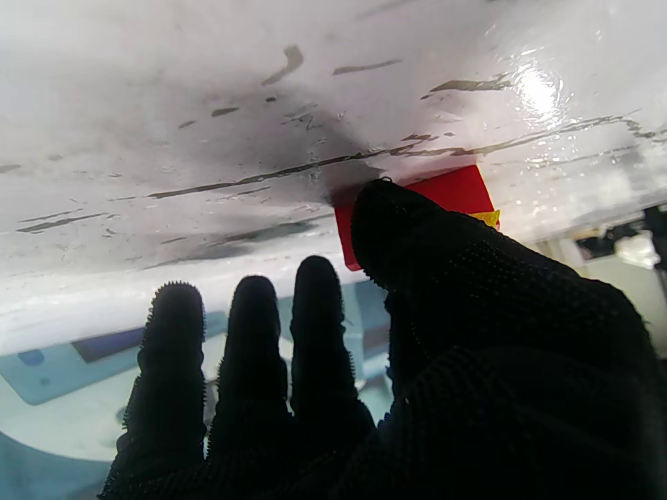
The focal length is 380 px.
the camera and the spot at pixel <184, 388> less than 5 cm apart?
No.

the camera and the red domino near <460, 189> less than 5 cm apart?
No.

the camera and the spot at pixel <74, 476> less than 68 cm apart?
Yes.

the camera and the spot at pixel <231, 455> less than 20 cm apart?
Yes.

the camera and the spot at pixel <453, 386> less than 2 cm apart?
No.

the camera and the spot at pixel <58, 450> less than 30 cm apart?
No.

